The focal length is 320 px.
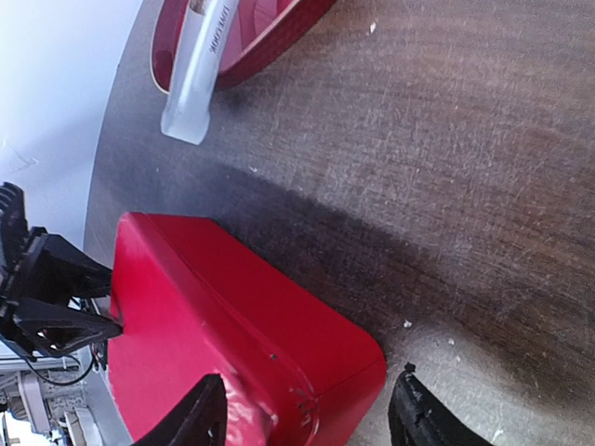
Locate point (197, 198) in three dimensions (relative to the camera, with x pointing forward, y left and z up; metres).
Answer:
(0.243, 0.084, 0.018)

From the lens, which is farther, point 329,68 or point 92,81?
point 92,81

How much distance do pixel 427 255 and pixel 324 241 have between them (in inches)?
2.14

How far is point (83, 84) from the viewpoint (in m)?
0.498

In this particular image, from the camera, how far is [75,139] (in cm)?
52.2

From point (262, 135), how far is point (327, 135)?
0.053 meters

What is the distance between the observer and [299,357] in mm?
109

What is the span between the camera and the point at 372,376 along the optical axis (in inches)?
4.67

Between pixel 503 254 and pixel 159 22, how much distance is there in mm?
398

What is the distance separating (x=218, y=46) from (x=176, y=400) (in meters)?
0.209

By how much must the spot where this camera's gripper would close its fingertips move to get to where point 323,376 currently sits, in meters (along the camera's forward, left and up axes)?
(0.012, -0.006, -0.001)

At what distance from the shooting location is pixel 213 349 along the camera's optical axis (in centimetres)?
10.7

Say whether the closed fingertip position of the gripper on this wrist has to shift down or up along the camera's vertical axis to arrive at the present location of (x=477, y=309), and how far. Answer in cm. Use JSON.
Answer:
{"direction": "up", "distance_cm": 1.9}

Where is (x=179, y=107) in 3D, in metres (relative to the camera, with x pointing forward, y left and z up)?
(0.172, 0.074, 0.068)

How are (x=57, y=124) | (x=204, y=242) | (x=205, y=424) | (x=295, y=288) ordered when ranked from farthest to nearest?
1. (x=57, y=124)
2. (x=204, y=242)
3. (x=295, y=288)
4. (x=205, y=424)

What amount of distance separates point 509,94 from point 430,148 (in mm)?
43

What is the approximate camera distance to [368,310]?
142 millimetres

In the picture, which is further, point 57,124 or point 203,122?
point 57,124

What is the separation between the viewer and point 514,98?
102 mm

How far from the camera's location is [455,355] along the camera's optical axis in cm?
11.3

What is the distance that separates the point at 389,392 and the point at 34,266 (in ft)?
0.823

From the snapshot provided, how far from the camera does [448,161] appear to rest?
0.121 m

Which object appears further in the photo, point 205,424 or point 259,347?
point 259,347

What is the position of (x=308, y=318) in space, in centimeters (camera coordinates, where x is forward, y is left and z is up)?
(13.7, -0.3, -4.4)

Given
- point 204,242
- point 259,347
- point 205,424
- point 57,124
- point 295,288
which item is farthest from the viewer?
point 57,124

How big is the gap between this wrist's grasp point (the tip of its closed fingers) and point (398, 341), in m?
0.057

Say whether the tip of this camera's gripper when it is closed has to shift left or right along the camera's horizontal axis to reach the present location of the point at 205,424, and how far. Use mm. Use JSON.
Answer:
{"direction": "left", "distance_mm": 28}
